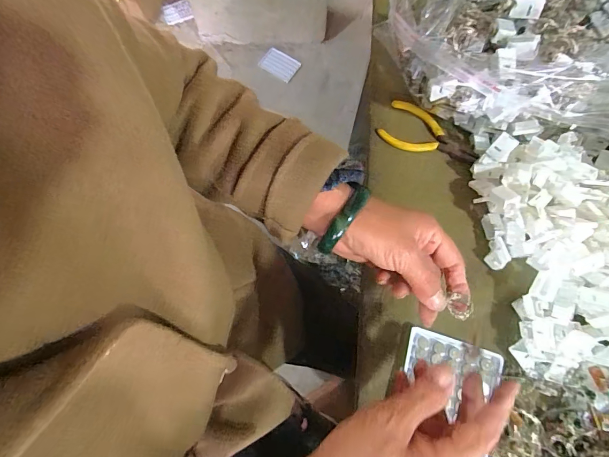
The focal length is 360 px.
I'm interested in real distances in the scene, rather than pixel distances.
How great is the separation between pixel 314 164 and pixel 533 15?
257 mm

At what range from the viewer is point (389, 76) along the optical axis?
43.6cm

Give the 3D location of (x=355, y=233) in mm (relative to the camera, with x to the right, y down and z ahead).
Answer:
(40, 3, 286)

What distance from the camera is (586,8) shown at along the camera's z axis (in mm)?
335

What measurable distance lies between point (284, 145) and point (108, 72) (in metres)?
0.146

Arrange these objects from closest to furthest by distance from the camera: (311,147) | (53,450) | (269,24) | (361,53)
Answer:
(53,450) → (311,147) → (269,24) → (361,53)

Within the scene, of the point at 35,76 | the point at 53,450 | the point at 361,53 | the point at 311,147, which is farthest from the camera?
the point at 361,53

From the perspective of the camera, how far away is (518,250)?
365 millimetres

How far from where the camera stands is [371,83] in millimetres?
454

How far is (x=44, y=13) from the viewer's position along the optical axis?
0.150 metres

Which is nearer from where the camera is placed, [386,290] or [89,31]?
[89,31]

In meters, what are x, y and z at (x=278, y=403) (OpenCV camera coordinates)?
(-0.030, 0.201, 0.418)

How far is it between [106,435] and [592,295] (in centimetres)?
40.4

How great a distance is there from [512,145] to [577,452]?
0.954 feet

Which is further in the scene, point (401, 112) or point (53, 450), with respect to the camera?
point (401, 112)

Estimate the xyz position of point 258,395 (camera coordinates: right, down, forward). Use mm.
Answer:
(-51, 184, 402)

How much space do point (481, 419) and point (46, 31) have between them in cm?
31.9

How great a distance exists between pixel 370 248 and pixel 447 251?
75mm

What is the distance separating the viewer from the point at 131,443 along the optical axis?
0.692ft

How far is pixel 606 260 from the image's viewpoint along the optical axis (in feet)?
1.102

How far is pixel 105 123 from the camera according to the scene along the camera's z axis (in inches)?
7.02

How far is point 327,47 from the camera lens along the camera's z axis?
1282 mm

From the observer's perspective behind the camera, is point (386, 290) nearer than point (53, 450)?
No
